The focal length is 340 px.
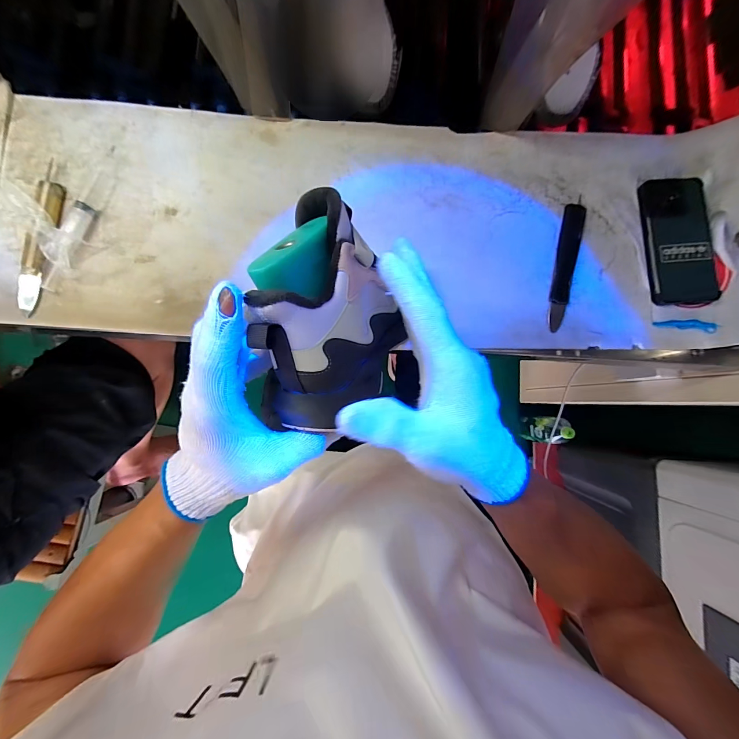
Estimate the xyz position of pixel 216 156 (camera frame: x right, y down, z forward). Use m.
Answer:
(-0.199, -0.279, 0.440)

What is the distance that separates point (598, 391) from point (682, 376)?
14.6 centimetres

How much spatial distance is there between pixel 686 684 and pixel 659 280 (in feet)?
1.36

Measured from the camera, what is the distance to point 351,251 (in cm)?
25.3

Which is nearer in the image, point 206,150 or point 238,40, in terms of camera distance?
point 238,40

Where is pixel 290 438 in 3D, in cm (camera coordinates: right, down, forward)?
(-6.2, 5.4, 26.4)

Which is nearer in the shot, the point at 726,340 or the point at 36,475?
the point at 726,340

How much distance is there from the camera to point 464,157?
0.45 meters

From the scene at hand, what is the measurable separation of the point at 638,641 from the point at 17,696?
19.01 inches

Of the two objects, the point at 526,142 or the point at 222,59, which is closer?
the point at 222,59

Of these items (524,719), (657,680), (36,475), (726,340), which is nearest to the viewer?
(524,719)

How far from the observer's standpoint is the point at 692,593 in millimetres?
589

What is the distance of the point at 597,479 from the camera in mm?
869

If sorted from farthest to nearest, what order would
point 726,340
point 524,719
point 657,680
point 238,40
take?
point 726,340 > point 238,40 > point 657,680 > point 524,719

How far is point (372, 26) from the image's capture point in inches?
16.87

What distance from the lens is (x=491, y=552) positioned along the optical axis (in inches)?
14.18

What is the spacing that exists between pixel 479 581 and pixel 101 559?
34.1cm

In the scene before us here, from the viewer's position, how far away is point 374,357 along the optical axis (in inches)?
11.67

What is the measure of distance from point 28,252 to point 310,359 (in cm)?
42.7

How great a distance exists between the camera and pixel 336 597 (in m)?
0.30

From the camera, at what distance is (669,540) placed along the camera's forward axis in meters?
0.64

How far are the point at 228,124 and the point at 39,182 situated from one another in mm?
246

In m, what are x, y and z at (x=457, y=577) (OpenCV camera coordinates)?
(0.082, 0.194, 0.314)
